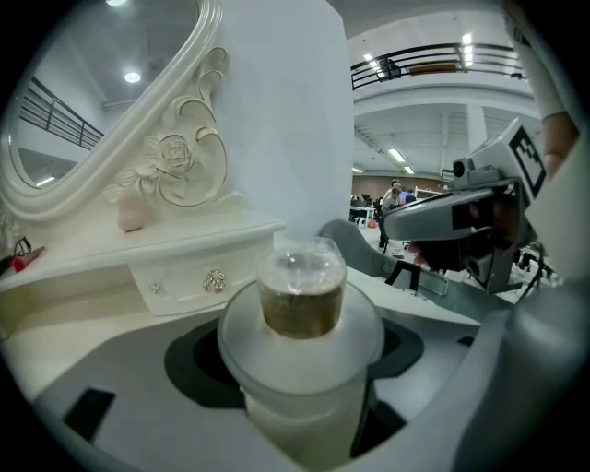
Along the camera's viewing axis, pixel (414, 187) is 172.1 in out.
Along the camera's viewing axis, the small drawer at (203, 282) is 5.0 in out.
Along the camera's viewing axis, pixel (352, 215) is 190.8 in out.
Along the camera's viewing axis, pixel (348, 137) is 18.1 in out.
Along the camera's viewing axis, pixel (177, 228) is 5.7 in out.
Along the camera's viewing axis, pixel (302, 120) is 12.7 in out.
